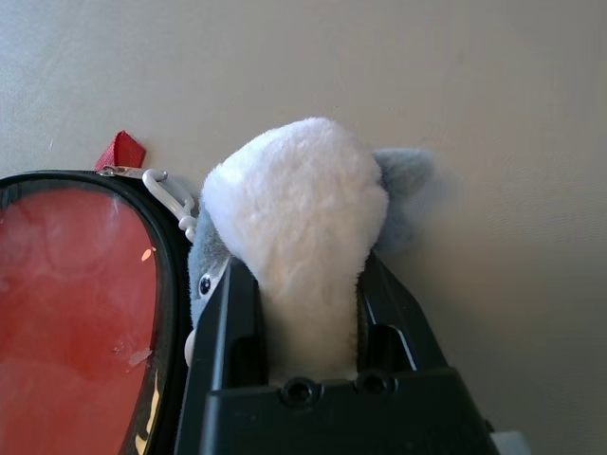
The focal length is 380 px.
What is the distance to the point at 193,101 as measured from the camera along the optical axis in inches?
7.89

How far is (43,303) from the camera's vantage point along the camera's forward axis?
182mm

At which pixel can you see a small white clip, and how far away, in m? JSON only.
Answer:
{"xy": [172, 194], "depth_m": 0.183}

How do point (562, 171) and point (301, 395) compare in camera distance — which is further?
point (562, 171)

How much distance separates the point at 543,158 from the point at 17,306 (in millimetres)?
252

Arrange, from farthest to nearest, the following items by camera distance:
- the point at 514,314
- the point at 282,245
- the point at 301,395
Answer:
1. the point at 514,314
2. the point at 282,245
3. the point at 301,395

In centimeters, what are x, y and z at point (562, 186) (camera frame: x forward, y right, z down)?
(14.5, 10.4, -1.6)

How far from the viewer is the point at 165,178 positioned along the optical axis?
190 mm

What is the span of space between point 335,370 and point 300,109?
12.7 centimetres

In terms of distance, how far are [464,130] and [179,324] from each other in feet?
0.481

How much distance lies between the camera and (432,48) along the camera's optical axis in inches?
6.80

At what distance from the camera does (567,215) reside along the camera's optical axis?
142 millimetres

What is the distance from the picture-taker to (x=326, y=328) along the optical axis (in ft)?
0.325

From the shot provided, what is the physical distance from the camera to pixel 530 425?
12.8 centimetres

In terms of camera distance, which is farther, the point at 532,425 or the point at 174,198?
the point at 174,198

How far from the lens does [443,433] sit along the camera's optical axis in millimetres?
58

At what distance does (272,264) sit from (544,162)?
4.81 inches

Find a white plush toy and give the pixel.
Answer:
(295, 228)

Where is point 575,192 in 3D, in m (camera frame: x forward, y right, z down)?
(0.143, 0.108, -0.013)
